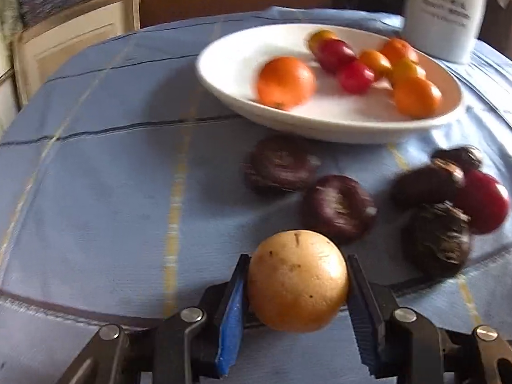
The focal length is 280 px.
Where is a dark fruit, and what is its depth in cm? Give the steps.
Position in the image: (338, 206)
Opposite edges: (307, 190), (372, 226)
Span in pixels = √((372 - 307)² + (226 - 190)²) = 74 px
Actual span ≈ 3.8 cm
Depth = focal length · actual span / span in pixels = 280 · 3.8 / 74 = 14.4 cm
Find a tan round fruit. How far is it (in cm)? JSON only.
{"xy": [298, 281], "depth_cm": 9.5}
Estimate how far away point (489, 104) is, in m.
0.291
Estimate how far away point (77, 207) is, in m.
0.152
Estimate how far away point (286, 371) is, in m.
0.104
